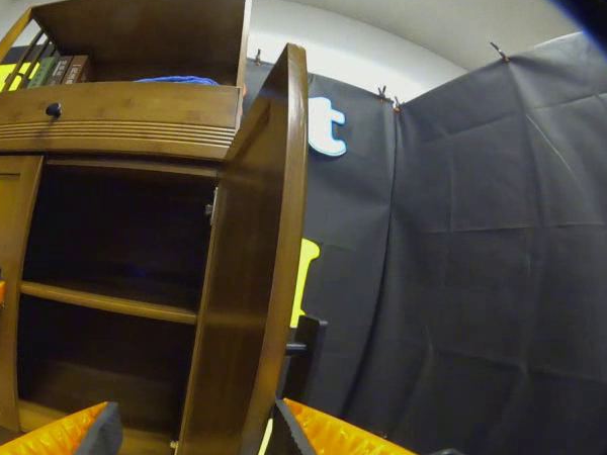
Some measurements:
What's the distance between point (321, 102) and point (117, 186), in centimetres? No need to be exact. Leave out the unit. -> 90
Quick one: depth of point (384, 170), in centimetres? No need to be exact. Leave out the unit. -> 121
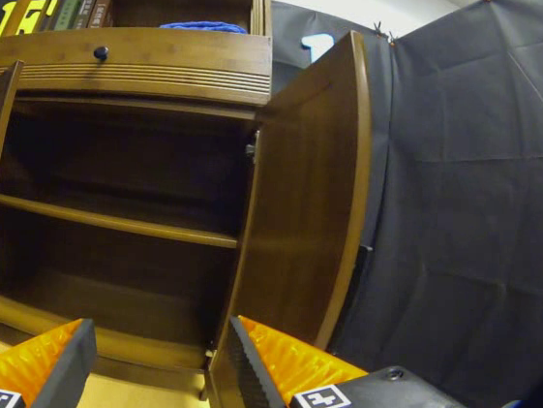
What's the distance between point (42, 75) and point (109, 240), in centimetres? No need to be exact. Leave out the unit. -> 56
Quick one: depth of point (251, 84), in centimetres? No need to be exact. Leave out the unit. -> 46
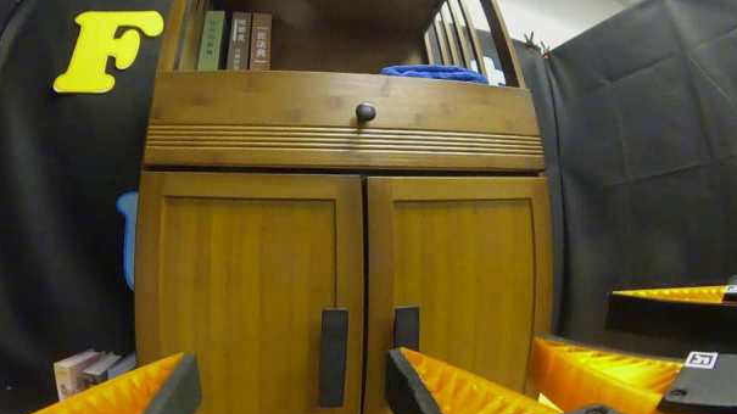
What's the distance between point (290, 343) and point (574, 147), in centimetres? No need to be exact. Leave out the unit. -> 128
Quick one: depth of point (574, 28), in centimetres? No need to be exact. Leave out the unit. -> 198
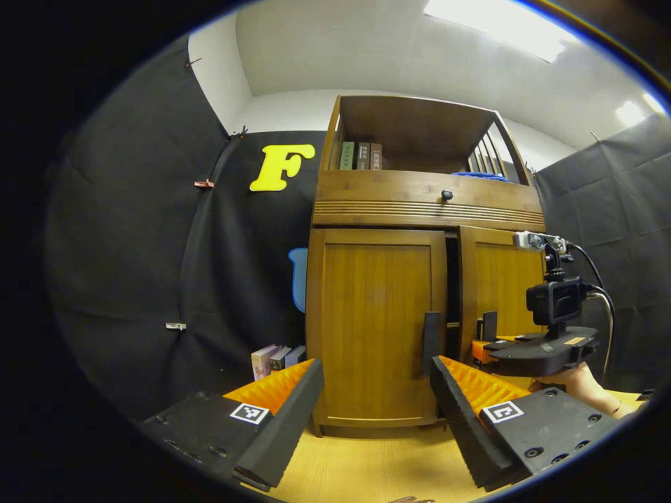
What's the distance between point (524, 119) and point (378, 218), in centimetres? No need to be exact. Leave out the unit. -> 269
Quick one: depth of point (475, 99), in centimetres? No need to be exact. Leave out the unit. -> 141
